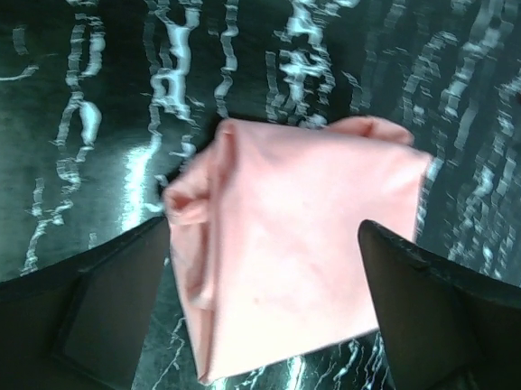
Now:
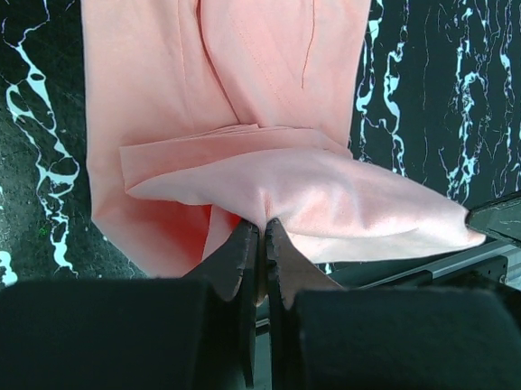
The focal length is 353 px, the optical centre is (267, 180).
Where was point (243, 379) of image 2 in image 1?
on the gripper
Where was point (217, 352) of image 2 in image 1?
on the gripper
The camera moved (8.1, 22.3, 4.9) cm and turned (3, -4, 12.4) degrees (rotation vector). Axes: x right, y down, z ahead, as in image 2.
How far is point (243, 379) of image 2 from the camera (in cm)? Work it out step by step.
Same point in image 1: it moves with the camera, so can't triangulate
Depth by eye ~ 7.4 cm
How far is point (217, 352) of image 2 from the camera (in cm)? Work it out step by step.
Same point in image 1: it moves with the camera, so can't triangulate
Depth by eye ~ 4.4 cm
